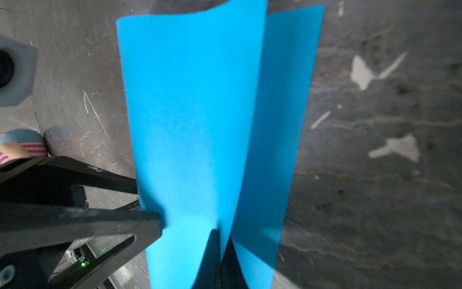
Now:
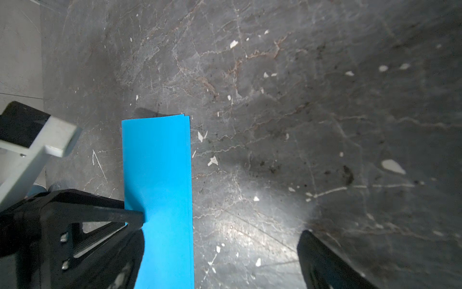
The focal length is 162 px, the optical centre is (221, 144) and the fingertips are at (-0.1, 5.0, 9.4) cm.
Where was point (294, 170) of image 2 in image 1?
out of view
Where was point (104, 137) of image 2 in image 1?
[97, 69]
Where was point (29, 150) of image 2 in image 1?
out of view
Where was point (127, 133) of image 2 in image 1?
[130, 55]
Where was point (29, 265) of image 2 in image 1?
out of view
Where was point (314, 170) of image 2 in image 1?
out of view
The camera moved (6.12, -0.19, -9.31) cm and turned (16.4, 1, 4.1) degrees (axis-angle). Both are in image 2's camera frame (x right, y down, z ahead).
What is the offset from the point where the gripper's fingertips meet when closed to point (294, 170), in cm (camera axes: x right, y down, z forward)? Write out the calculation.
Same point in image 1: out of view, so can't triangulate
Depth by eye: about 10.7 cm
Right of the camera = (x - centre x) * depth / focal length = (294 - 221) * 10.7 / 162 = 4.8 cm
Down from the camera = (y - centre y) * depth / focal length = (170 - 144) * 10.7 / 162 = 1.7 cm
Offset = (right, down, depth) - fingertips = (4.8, 1.7, 10.7) - (-0.1, 5.0, 9.4) = (4.9, -3.3, 1.3) cm
Between the fingers? no
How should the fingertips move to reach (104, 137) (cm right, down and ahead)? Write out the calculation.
Same point in image 1: (97, 69)
Lens distortion: small
Corrected for the turn = (97, 69) rotated by (-16.4, -1, -4.1) degrees = (99, 128)
Parallax in y = 128 - 137 = -9 px, too small to triangulate
Depth by eye: about 25.3 cm
Right of the camera = (x - centre x) * depth / focal length = (104 - 221) * 25.3 / 162 = -18.3 cm
Down from the camera = (y - centre y) * depth / focal length = (137 - 144) * 25.3 / 162 = -1.1 cm
Offset = (right, down, depth) - fingertips = (-18.3, -1.1, 25.3) - (-0.1, 5.0, 9.4) = (-18.2, -6.1, 15.9) cm
Between the fingers? no
